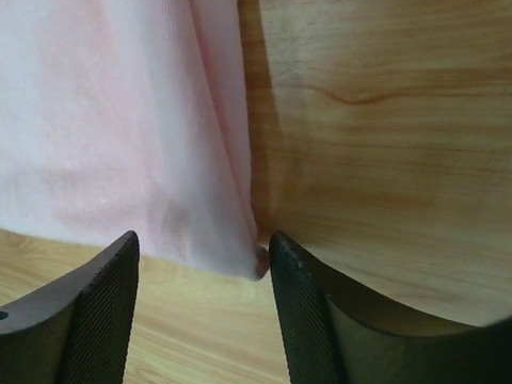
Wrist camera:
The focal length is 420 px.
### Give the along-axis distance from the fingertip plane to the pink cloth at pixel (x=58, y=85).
2.0 in

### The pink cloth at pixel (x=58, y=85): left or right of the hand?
left

